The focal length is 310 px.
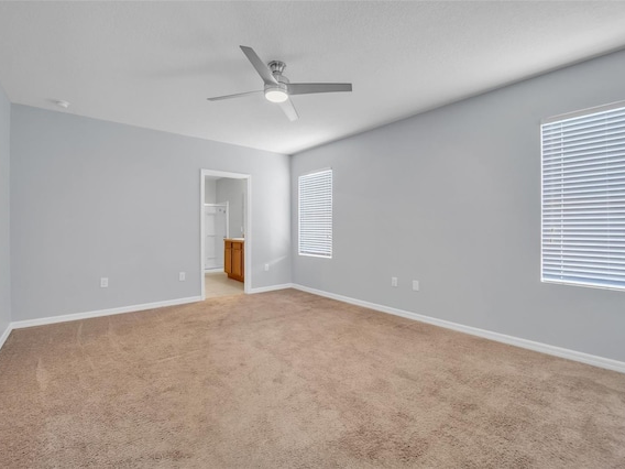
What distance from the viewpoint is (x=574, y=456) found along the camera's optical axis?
5.15 ft

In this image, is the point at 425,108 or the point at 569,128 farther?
the point at 425,108

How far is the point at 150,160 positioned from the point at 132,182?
0.40 metres

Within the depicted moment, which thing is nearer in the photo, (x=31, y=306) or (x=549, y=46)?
(x=549, y=46)

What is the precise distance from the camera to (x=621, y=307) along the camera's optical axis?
2.47m

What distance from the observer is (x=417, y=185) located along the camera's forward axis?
3865mm

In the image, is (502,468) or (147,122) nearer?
(502,468)

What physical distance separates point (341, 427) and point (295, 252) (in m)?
4.23

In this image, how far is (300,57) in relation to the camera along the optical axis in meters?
2.55

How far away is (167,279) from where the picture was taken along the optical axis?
4567 millimetres

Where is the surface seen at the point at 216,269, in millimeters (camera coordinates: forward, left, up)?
(8679, 2722, -979)

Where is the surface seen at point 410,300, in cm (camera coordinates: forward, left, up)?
(395, -127, -84)

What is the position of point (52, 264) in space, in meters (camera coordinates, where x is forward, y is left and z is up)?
(3.74, 3.18, -0.37)

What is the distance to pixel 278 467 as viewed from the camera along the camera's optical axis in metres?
1.49

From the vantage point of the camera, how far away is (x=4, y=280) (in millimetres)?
3234

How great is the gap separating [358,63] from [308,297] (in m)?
3.54

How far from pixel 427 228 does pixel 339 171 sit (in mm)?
1796

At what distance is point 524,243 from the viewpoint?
9.79 ft

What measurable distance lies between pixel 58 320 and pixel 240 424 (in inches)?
130

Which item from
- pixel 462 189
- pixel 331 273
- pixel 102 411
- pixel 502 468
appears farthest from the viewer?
pixel 331 273

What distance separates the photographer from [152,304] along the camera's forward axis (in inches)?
174

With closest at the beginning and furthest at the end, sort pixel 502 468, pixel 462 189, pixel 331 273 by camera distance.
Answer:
pixel 502 468 < pixel 462 189 < pixel 331 273

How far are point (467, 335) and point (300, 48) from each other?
10.6ft
